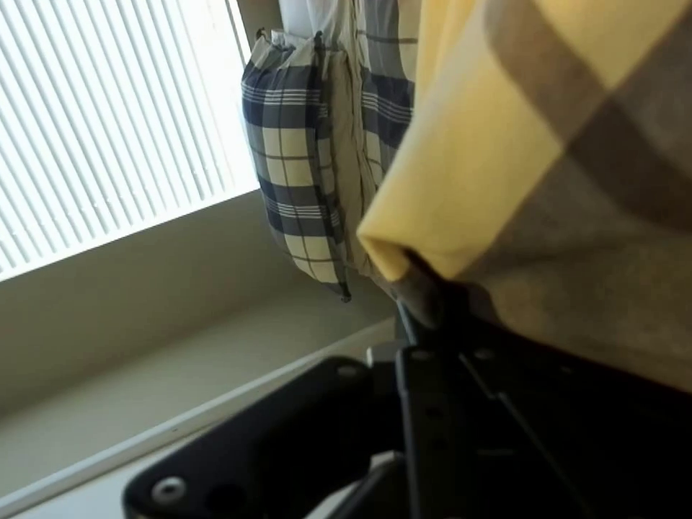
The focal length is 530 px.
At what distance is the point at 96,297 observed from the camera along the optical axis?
191.6 cm

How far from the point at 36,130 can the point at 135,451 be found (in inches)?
42.37

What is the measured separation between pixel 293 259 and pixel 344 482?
5.128 ft

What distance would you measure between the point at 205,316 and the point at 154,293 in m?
0.229

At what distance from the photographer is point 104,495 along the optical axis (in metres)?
1.555

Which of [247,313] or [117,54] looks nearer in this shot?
[117,54]

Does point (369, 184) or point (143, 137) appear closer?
point (369, 184)

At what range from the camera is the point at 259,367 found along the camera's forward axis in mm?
1891

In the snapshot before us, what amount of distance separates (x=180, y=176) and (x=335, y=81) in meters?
0.839

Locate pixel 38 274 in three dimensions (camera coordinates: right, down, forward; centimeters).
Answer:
(-106.8, 5.4, 180.4)

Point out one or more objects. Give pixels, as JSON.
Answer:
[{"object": "window", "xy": [61, 143]}]

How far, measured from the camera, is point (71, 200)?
1.812 meters

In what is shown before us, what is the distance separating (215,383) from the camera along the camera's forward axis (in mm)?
1858

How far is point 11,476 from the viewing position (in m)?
1.662

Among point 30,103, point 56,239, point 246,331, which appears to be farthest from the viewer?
point 246,331

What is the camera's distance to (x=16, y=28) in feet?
5.049

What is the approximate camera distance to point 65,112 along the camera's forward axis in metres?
1.694

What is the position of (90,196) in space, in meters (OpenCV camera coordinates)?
(-0.899, -0.222, 1.834)
